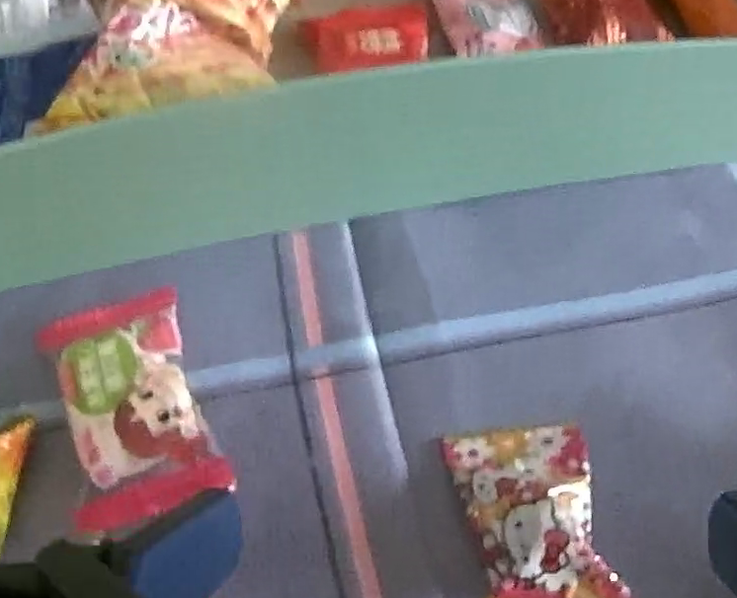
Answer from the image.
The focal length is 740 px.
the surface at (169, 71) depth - 7.9 inches
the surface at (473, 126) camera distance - 7.8 inches
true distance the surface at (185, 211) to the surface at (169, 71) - 1.6 inches
